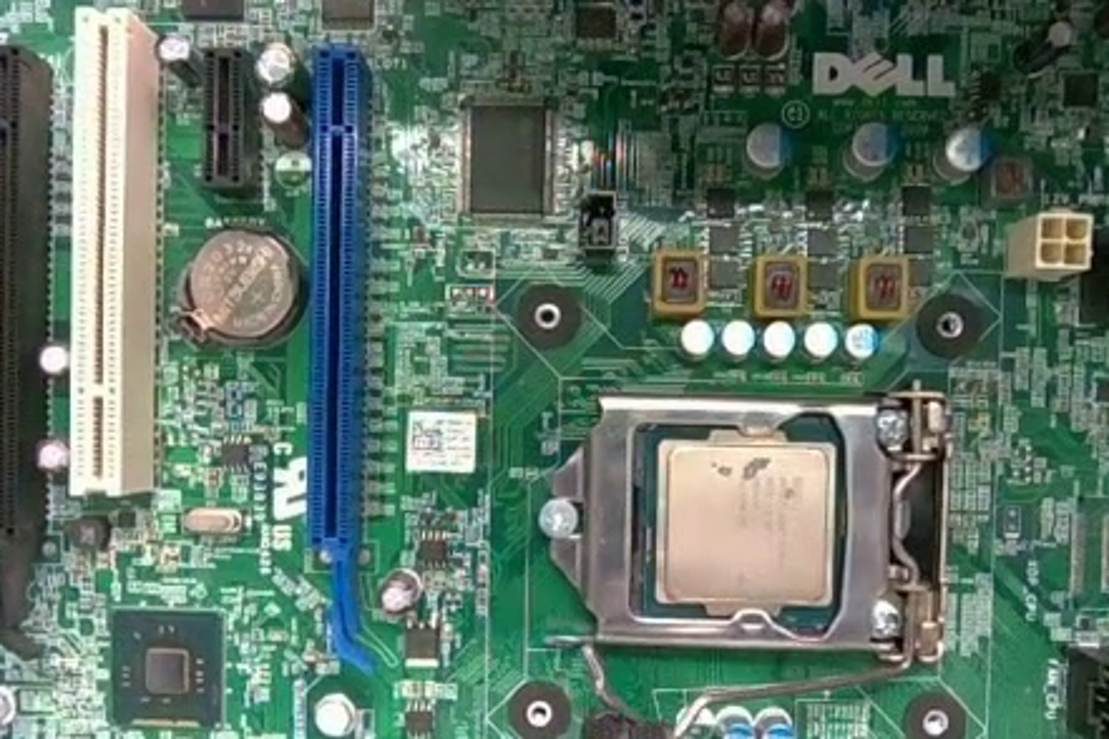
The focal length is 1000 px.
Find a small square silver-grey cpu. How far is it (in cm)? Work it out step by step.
Location: (748, 524)
Edges: (657, 521), (833, 521)
Apparent span = 833 - 657 = 176 px
Real span ≈ 3.2 cm
Distance from the camera = focal length * real span / apparent span = 1000 * 3.2 / 176 = 18.2 cm
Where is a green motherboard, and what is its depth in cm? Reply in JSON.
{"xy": [433, 325], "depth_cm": 18.7}
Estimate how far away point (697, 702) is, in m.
0.188
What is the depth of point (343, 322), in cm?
17.8
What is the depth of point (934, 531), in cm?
18.5
